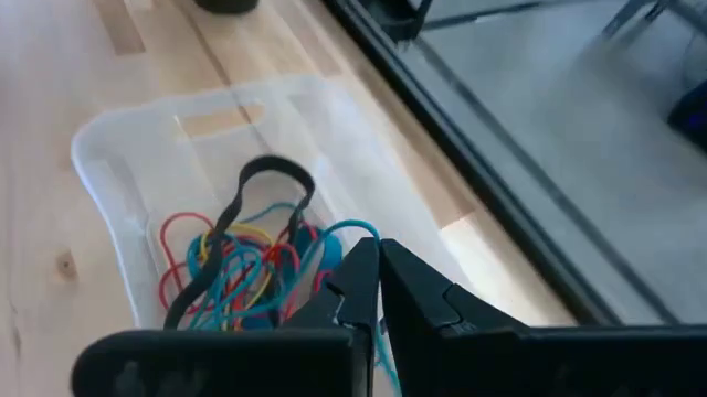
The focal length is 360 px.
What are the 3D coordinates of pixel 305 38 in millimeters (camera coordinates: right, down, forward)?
(-45, -157, 355)

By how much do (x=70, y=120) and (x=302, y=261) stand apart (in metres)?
0.20

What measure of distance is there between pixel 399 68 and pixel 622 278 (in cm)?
153.2

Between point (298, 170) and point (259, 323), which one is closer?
point (259, 323)

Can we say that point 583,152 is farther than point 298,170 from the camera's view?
Yes

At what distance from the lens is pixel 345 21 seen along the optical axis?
374mm

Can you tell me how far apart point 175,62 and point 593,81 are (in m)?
2.41

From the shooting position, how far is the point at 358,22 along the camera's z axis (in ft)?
1.21

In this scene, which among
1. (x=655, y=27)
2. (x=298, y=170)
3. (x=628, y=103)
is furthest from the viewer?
(x=655, y=27)

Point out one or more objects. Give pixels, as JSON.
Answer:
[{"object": "thin blue band", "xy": [351, 223]}]

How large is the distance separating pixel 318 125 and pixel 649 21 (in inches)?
132.24

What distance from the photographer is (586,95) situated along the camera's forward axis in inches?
77.53

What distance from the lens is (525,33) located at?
7.085ft

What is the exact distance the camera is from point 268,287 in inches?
7.93

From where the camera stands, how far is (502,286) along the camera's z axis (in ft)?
0.85

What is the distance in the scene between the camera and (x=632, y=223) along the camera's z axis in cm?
156.2

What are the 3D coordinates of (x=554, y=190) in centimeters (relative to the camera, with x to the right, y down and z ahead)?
(88.5, -2.7, 156.0)

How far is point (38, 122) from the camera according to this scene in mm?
246
